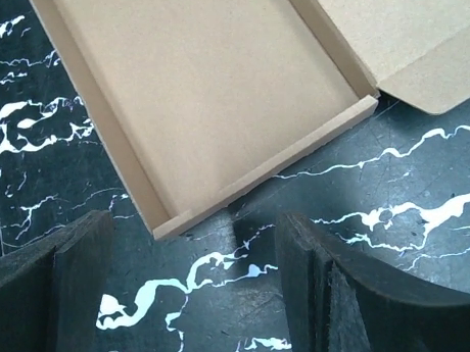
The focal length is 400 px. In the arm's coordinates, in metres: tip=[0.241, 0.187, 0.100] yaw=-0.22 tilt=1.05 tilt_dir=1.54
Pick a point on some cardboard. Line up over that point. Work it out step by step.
Cardboard: pixel (424, 9)
Spot straight below the gripper: (243, 223)
Gap right in the picture ≈ 0.094 m
Gap up in the picture ≈ 0.094 m
Picture right, in the arm's axes = (cos(yaw), sin(yaw)) = (cos(-0.22), sin(-0.22)) = (0.976, -0.218)
Picture up, in the arm's axes = (-sin(yaw), cos(yaw)) = (0.218, 0.976)
Move = gap right × picture right + gap up × picture up = 0.094 × (0.976, -0.218) + 0.094 × (0.218, 0.976) = (0.112, 0.071) m
Goal = tip + move = (0.241, 0.187) + (0.112, 0.071) = (0.353, 0.258) m
Distance to move = √(0.112² + 0.071²) = 0.133 m
Lined up before the move (within 0.02 m)? 0.133 ≥ 0.02, so no
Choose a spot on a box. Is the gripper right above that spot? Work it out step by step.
Box: pixel (210, 68)
Spot straight below the gripper: (243, 223)
Gap right in the picture ≈ -0.017 m
Gap up in the picture ≈ 0.093 m
Picture right, in the arm's axes = (cos(yaw), sin(yaw)) = (cos(-0.22), sin(-0.22)) = (0.976, -0.218)
Picture up, in the arm's axes = (-sin(yaw), cos(yaw)) = (0.218, 0.976)
Move = gap right × picture right + gap up × picture up = -0.017 × (0.976, -0.218) + 0.093 × (0.218, 0.976) = (0.004, 0.094) m
Goal = tip + move = (0.241, 0.187) + (0.004, 0.094) = (0.245, 0.281) m
Distance to move = √(0.004² + 0.094²) = 0.094 m
Lined up (within 0.02 m)? 0.094 ≥ 0.02, so no
